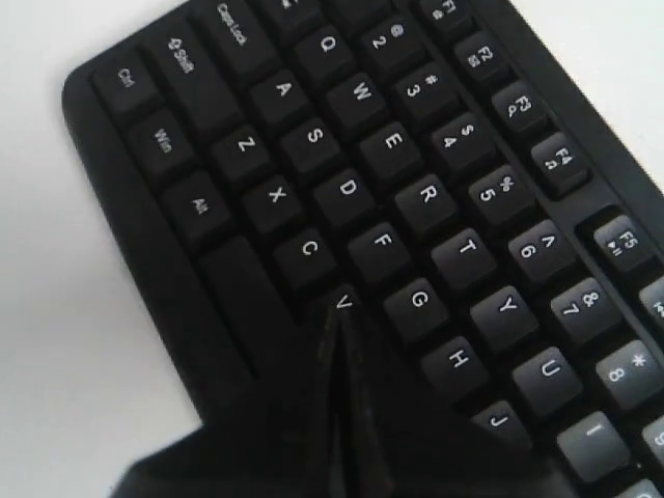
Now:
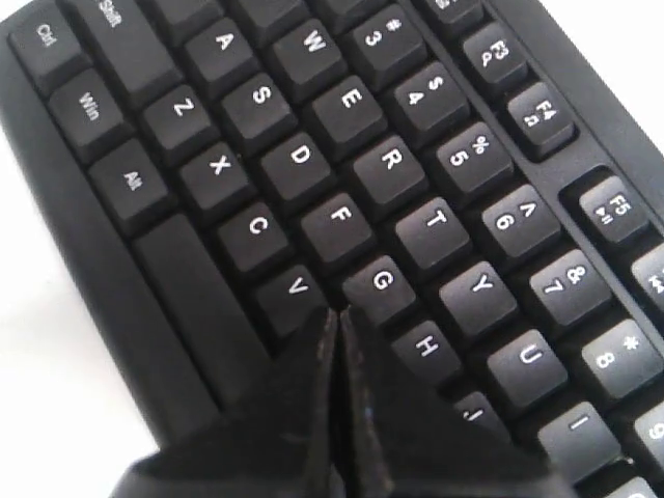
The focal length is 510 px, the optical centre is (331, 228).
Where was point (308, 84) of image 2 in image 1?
[356, 128]
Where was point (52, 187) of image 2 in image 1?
[125, 210]
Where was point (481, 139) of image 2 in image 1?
[507, 179]
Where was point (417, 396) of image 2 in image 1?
on the gripper
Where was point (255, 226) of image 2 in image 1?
[307, 249]
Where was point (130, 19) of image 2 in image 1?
[201, 67]
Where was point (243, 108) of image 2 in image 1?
[298, 146]
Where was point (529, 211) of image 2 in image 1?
[549, 242]
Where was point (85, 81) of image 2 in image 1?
[160, 119]
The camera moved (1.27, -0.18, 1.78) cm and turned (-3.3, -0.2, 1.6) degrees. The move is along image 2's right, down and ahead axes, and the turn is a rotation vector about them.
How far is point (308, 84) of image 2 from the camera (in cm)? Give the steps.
In image 1: (356, 128)
Lens distortion: small
Corrected for the turn = (356, 128) rotated by (3.3, 0.2, -1.6) degrees = (355, 96)
Parallax in x = 355 - 308 = 47 px
Pixels from centre = 355 - 331 = 24 px
Depth = (focal length * move right - pixels from centre * move ahead) / parallax = (510 * 1.27 - 24 * 1.78) / 47 = (647.7 - 42.72) / 47 = 604.98 / 47 = 12.9 cm
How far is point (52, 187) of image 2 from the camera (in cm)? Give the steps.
In image 1: (125, 210)
Lens distortion: small
Corrected for the turn = (125, 210) rotated by (3.3, 0.2, -1.6) degrees = (126, 186)
Parallax in x = 126 - 52 = 74 px
Pixels from centre = 126 - 331 = -205 px
Depth = (focal length * move right - pixels from centre * move ahead) / parallax = (510 * 1.27 - (-205) * 1.78) / 74 = (647.7 - (-364.9)) / 74 = 1012.6 / 74 = 13.7 cm
